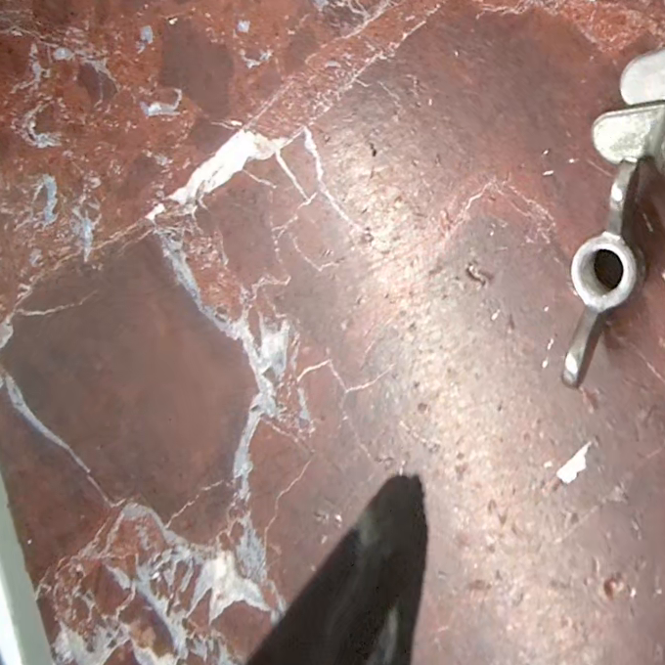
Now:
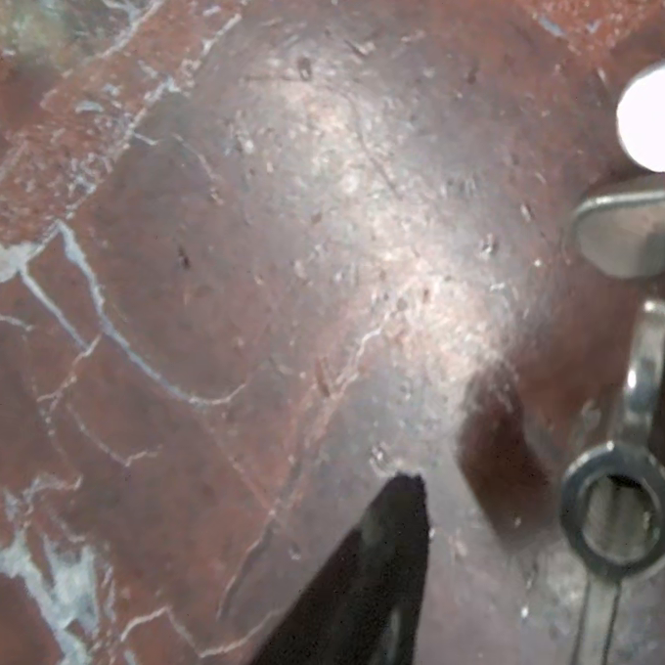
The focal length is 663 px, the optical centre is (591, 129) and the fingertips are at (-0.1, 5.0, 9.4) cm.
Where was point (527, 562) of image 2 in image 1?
[550, 333]
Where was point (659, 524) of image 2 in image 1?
[625, 280]
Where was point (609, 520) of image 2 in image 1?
[598, 281]
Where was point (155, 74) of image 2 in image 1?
[373, 49]
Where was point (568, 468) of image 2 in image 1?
[577, 254]
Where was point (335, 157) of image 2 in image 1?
[468, 98]
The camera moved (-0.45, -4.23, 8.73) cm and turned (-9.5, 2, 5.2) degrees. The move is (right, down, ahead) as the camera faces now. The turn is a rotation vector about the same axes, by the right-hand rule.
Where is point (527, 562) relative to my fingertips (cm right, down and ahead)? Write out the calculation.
Match in image 1: (550, 333)
Lens distortion: small
With the camera's turn undone = (550, 333) rotated by (9.5, -2, -5.2) degrees = (542, 222)
Parallax in y = 222 - 562 = -340 px
Pixels from centre = 222 - 129 = 93 px
Depth = (focal length * move down - pixels from centre * move ahead) / parallax = (663 * (-4.23) - 93 * 8.73) / (-340) = (-2804.49 - 811.89) / (-340) = -3616.38 / (-340) = 10.6 cm
Right of the camera ~ -1.0 cm
Down from the camera ~ 6.5 cm
From the fingertips = (right, down, depth) - fingertips = (-1.0, 6.5, 10.6) - (-0.1, 5.0, 9.4) = (-0.9, 1.5, 1.2) cm
Between the fingers? no
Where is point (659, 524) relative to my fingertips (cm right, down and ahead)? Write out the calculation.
Match in image 1: (625, 280)
Lens distortion: small
With the camera's turn undone = (625, 280) rotated by (9.5, -2, -5.2) degrees = (610, 165)
Parallax in y = 165 - 524 = -359 px
Pixels from centre = 165 - 129 = 36 px
Depth = (focal length * move down - pixels from centre * move ahead) / parallax = (663 * (-4.23) - 36 * 8.73) / (-359) = (-2804.49 - 314.28) / (-359) = -3118.77 / (-359) = 8.7 cm
Right of the camera ~ 0.9 cm
Down from the camera ~ 4.8 cm
From the fingertips = (right, down, depth) - fingertips = (0.9, 4.8, 8.7) - (-0.1, 5.0, 9.4) = (1.0, -0.2, -0.7) cm
Between the fingers? yes
